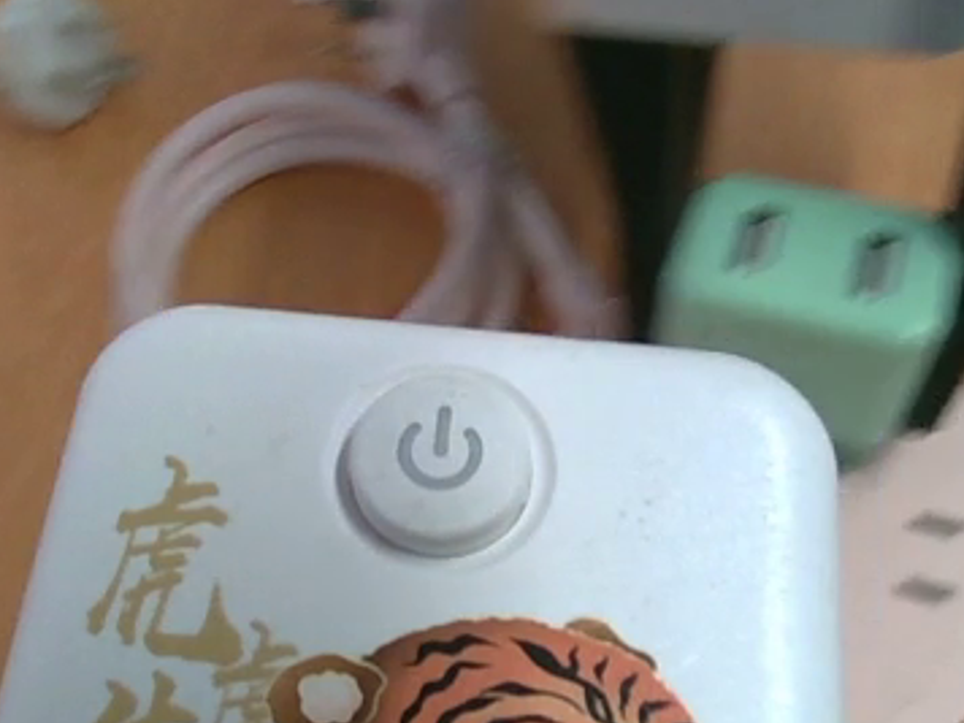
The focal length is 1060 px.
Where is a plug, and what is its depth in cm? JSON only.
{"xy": [55, 58], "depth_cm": 28.0}
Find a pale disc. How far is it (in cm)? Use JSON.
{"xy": [938, 518], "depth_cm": 19.3}
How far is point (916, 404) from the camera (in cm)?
17.6
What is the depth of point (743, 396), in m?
0.07
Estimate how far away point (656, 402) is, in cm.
7.4
